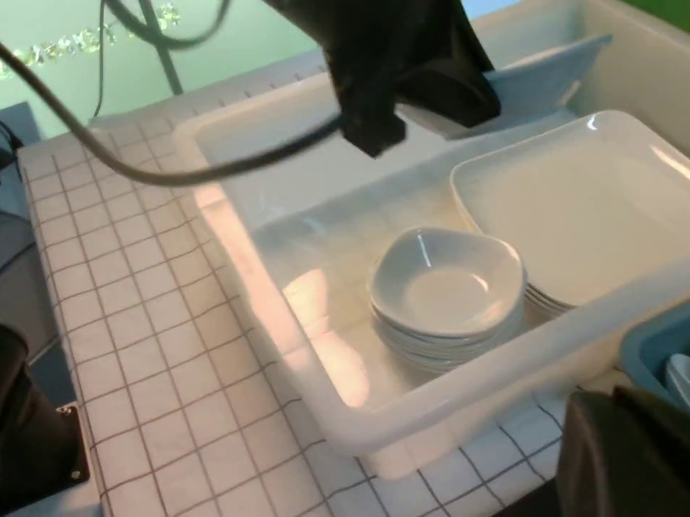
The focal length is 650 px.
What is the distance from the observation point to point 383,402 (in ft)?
1.85

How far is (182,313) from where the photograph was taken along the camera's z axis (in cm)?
67.5

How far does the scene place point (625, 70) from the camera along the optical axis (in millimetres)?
714

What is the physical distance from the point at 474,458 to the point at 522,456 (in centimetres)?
3.9

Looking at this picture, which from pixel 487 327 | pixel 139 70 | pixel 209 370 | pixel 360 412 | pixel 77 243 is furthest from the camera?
pixel 139 70

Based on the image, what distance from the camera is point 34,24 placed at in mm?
948

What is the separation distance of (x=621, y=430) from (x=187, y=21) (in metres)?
1.00

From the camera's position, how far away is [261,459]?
1.796 ft

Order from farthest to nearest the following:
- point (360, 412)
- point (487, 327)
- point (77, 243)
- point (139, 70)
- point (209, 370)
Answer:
point (139, 70)
point (77, 243)
point (209, 370)
point (487, 327)
point (360, 412)

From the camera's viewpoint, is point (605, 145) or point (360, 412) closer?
point (360, 412)

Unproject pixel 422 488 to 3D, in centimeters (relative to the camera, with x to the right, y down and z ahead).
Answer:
(6.1, 18.2, 51.0)

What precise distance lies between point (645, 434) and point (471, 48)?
0.827ft

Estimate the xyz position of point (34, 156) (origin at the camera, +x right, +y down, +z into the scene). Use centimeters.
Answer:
(-42.1, -13.8, 91.2)

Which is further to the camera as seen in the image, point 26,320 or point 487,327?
point 26,320

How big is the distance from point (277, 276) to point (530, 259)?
25.8 cm

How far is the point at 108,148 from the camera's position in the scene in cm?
90.5

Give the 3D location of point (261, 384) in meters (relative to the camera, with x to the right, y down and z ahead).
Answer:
(-0.076, 0.116, 0.600)

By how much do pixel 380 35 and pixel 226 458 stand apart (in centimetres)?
39.8

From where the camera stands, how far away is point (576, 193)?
0.67 meters

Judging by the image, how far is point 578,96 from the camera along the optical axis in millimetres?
805

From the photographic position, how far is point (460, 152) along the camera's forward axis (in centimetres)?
78.9

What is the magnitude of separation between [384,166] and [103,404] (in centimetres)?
39.4
